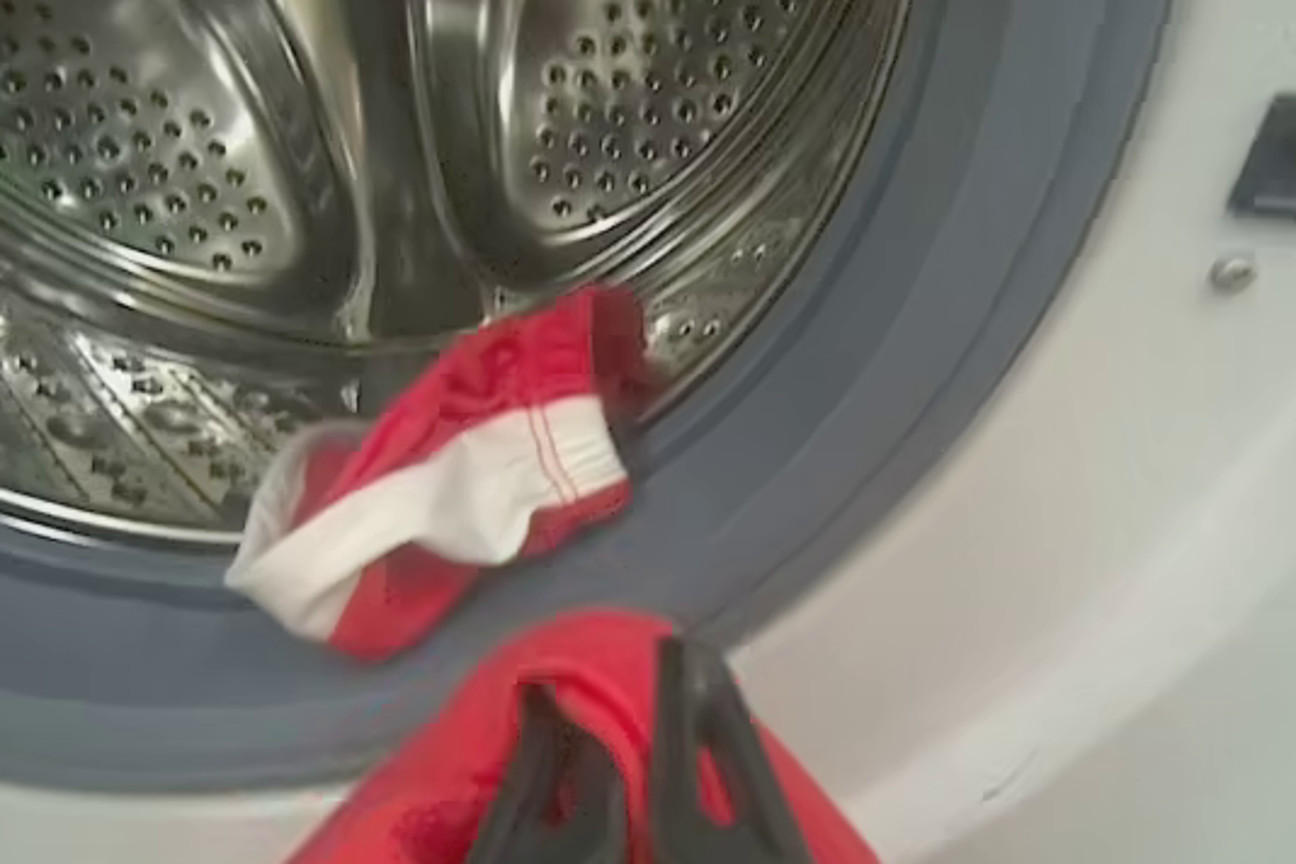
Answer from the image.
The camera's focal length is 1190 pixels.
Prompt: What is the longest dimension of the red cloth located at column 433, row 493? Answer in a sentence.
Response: At full length, the red cloth located at column 433, row 493 measures close to 11.2 cm.

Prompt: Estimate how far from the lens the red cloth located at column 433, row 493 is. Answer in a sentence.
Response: The picture puts the red cloth located at column 433, row 493 at a depth of 26.7 cm.

